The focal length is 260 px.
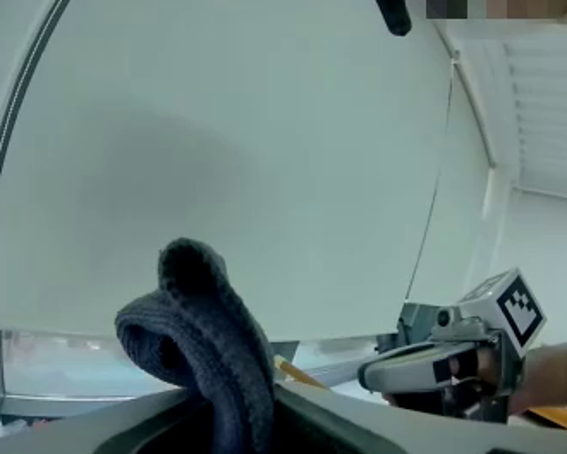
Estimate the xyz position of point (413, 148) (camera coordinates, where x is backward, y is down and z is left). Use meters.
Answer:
(-1.224, -0.385, -0.638)

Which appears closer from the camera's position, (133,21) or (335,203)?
(133,21)

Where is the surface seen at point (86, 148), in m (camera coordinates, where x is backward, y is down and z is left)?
(-0.403, -0.159, 0.368)

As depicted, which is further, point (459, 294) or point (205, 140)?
point (459, 294)

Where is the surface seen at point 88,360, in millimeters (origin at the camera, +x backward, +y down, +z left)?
(-664, 456, 660)

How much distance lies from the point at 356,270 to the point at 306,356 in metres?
0.564

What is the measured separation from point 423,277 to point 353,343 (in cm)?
60.5

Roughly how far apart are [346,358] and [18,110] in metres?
1.778

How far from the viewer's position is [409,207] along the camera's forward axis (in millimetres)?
1268

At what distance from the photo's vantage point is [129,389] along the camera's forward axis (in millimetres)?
683

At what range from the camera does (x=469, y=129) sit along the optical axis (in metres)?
1.914

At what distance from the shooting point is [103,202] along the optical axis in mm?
436

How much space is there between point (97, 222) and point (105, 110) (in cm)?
22.4

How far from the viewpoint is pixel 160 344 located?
3.38 inches

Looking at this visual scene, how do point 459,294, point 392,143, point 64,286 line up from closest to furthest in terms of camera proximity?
point 64,286, point 392,143, point 459,294

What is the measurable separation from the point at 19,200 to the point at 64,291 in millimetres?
200

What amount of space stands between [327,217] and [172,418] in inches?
32.57

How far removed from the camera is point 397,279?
130.2 centimetres

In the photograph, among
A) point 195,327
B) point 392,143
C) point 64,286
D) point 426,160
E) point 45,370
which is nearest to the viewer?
point 195,327

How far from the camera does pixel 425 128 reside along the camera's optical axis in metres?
1.298

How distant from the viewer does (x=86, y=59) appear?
1.224ft

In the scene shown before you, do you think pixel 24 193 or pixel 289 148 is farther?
pixel 289 148

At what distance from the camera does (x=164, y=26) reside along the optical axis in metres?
0.459
